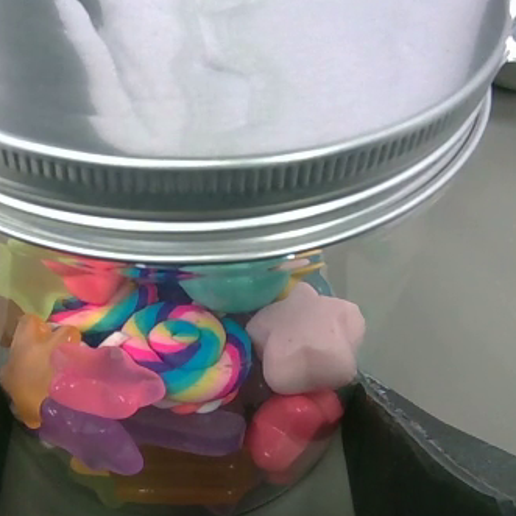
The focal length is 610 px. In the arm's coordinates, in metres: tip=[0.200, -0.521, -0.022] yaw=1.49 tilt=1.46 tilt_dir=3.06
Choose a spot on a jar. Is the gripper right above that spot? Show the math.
Jar: pixel (161, 127)
Where the gripper would land: (175, 384)
Gap right in the image ≈ 0.001 m
Gap up in the image ≈ -0.013 m (measured parallel to the ground, though from here the point appears above the landing spot)
Image right, in the arm's axes = (cos(yaw), sin(yaw)) = (cos(1.49), sin(1.49)) = (0.081, 0.997)
Image up, in the arm's axes = (-sin(yaw), cos(yaw)) = (-0.997, 0.081)
Move = gap right × image right + gap up × image up = 0.001 × (0.081, 0.997) + (-0.013) × (-0.997, 0.081) = (0.013, 0.000) m
Goal = tip + move = (0.200, -0.521) + (0.013, 0.000) = (0.213, -0.521) m
Distance to move = √(0.013² + 0.000²) = 0.013 m
Lined up (within 0.02 m)? 0.013 < 0.02, so yes
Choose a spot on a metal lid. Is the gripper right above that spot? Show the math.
Metal lid: pixel (151, 95)
Where the gripper would land: (175, 384)
Gap right in the image ≈ 0.000 m
Gap up in the image ≈ -0.007 m (measured parallel to the ground, though from here the point appears above the landing spot)
Image right, in the arm's axes = (cos(yaw), sin(yaw)) = (cos(1.49), sin(1.49)) = (0.081, 0.997)
Image up, in the arm's axes = (-sin(yaw), cos(yaw)) = (-0.997, 0.081)
Move = gap right × image right + gap up × image up = 0.000 × (0.081, 0.997) + (-0.007) × (-0.997, 0.081) = (0.007, -0.001) m
Goal = tip + move = (0.200, -0.521) + (0.007, -0.001) = (0.207, -0.522) m
Distance to move = √(0.007² + (-0.001)²) = 0.007 m
Lined up (within 0.02 m)? 0.007 < 0.02, so yes
